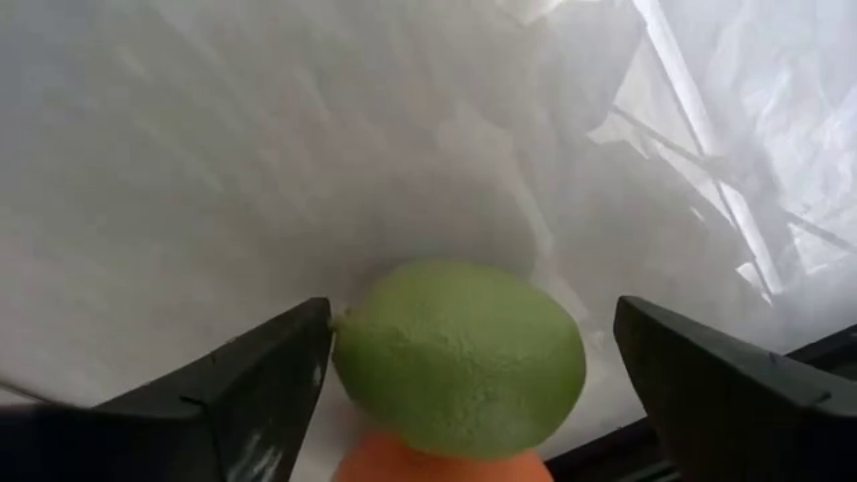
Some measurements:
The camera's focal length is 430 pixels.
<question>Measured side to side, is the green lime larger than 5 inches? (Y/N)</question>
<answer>N</answer>
